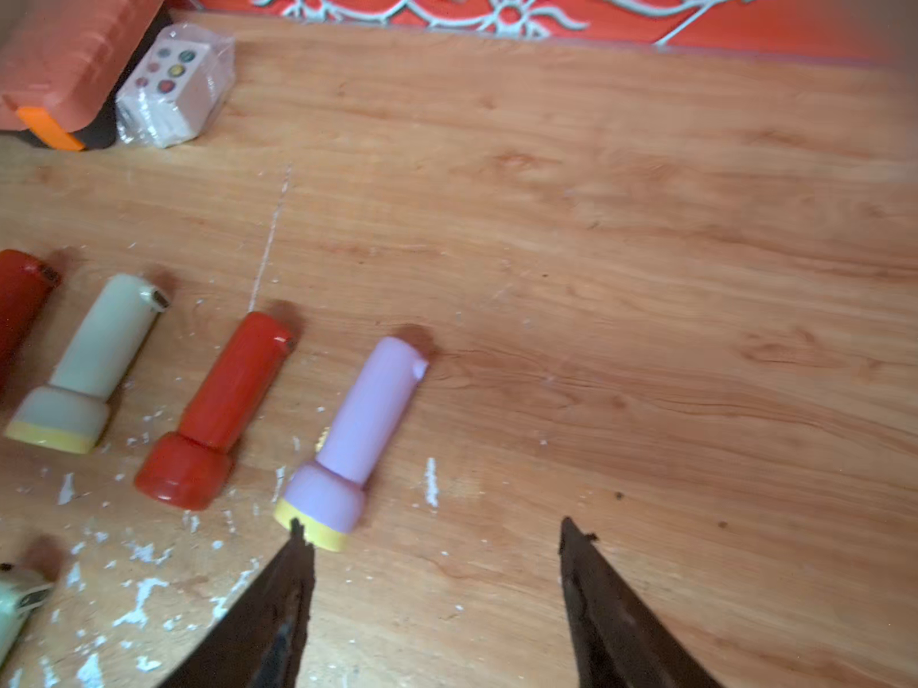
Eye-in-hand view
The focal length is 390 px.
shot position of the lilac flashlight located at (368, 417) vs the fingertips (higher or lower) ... higher
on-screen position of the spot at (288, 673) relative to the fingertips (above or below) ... below
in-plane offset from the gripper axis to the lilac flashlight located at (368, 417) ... left 4 cm, down 6 cm
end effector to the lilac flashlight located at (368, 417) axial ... 13 cm
